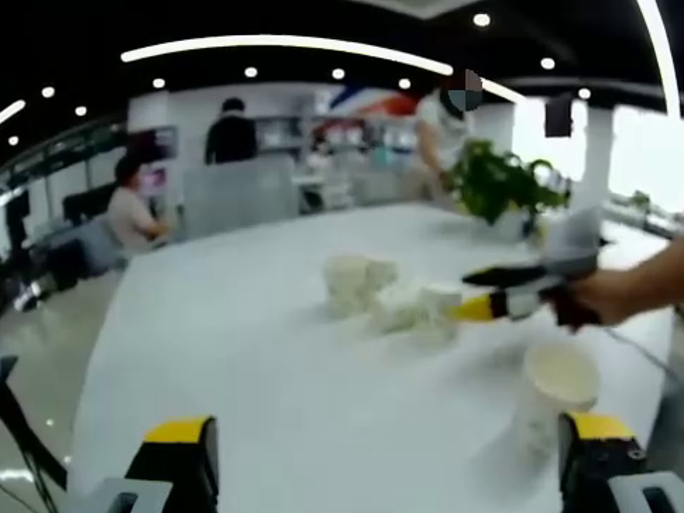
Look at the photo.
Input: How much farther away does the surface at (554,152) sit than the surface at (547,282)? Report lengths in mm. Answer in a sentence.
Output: The camera's distance to the surface at (554,152) is greater than its distance to the surface at (547,282) by 4069 millimeters.
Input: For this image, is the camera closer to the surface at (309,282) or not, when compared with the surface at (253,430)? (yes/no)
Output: No
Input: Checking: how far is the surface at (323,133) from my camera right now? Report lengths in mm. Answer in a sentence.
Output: Looking through the camera, the surface at (323,133) is about 5233 millimeters away.
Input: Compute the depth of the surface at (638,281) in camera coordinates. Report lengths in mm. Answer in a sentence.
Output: The surface at (638,281) lies at roughly 211 millimeters from the camera.
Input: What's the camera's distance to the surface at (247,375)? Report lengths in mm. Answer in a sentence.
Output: The surface at (247,375) has a depth from the camera of 338 millimeters.
